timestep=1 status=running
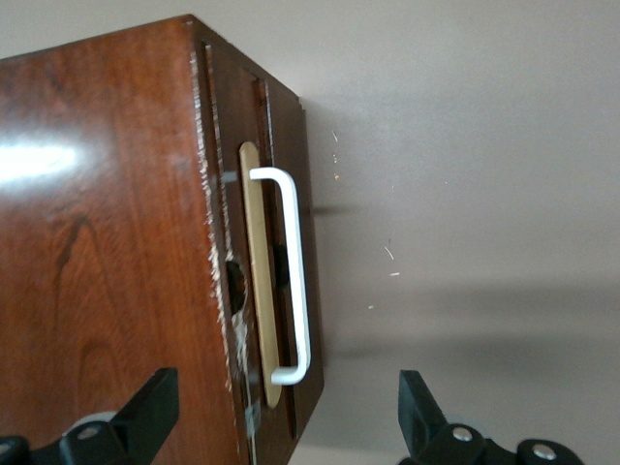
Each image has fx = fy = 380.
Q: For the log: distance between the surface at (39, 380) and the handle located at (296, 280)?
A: 0.214 metres.
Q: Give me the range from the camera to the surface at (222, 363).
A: 0.240 metres.
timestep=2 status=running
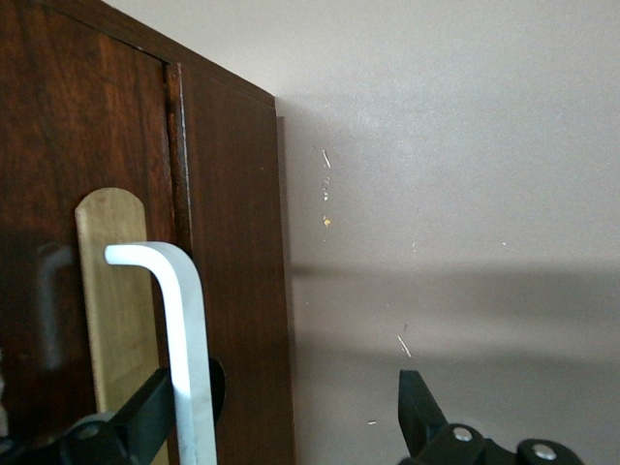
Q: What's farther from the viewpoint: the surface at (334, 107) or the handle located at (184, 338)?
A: The surface at (334, 107).
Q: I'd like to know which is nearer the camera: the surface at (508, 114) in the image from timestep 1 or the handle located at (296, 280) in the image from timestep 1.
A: The handle located at (296, 280) in the image from timestep 1.
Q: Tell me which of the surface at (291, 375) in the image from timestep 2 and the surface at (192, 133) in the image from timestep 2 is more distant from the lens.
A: The surface at (291, 375) in the image from timestep 2.
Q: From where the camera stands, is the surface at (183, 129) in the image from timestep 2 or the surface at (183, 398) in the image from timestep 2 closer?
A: The surface at (183, 398) in the image from timestep 2.
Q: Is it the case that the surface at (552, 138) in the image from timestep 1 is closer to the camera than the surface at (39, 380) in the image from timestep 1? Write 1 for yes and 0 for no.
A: 0
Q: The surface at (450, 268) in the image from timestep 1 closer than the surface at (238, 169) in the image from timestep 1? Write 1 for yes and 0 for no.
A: 0
